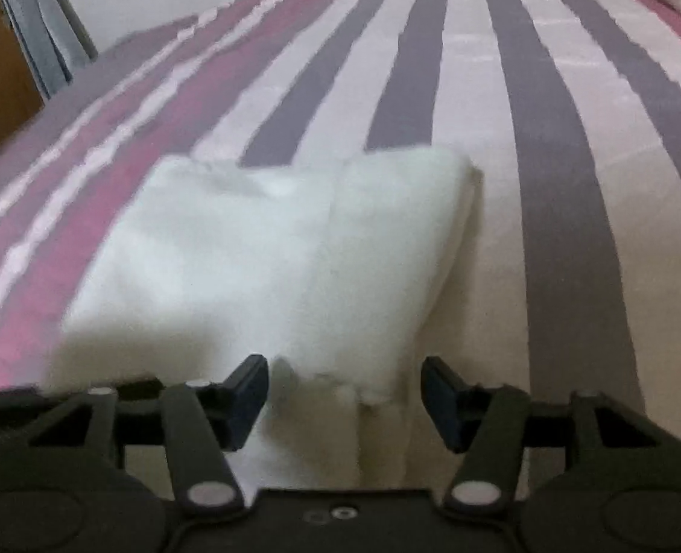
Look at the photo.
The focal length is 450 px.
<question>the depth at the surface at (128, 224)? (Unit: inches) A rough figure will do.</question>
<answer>10 in</answer>
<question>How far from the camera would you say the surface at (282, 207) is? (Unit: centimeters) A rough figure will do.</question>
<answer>24 cm</answer>
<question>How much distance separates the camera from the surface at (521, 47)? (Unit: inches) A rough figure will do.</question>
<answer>14 in</answer>
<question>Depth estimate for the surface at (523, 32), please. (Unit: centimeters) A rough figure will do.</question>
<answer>39 cm</answer>
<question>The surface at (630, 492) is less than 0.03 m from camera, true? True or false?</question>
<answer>false</answer>
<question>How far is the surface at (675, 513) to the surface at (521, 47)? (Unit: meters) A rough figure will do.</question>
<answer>0.42 m</answer>
